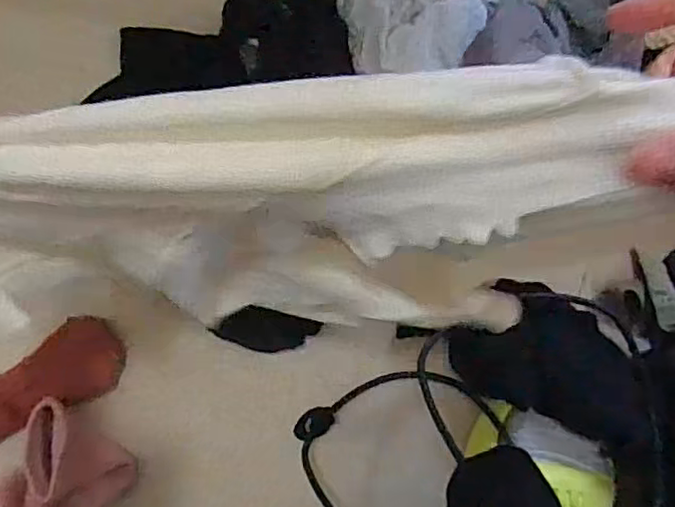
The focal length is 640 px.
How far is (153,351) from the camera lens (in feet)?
1.505

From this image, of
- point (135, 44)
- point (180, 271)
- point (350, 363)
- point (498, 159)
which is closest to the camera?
point (498, 159)

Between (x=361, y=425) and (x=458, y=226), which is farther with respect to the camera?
(x=361, y=425)

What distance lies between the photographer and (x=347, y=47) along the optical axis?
38.6 centimetres

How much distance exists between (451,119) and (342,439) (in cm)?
34.1

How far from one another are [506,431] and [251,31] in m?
0.315

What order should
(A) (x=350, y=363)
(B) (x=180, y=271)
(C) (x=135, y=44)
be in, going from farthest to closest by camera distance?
(A) (x=350, y=363) → (C) (x=135, y=44) → (B) (x=180, y=271)

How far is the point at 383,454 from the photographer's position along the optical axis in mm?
483

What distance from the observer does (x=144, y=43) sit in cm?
42.3

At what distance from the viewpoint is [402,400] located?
48.5 centimetres

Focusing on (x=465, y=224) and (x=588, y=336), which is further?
(x=588, y=336)

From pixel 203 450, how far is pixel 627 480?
29.5cm

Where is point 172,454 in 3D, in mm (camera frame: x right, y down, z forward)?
(-122, 149, 473)

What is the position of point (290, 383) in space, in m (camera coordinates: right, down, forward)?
(-0.034, 0.094, 0.461)

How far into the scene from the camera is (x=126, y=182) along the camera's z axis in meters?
0.212

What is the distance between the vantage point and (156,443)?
47.0 cm

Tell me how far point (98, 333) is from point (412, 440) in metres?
0.244

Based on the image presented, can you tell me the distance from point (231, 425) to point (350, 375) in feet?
0.311

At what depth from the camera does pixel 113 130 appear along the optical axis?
0.196 metres

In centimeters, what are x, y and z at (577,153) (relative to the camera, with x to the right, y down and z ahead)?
(7.4, -3.1, 19.7)

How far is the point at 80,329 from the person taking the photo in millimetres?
446

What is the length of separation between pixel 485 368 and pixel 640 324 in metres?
0.112

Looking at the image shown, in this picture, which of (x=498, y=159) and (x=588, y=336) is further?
(x=588, y=336)
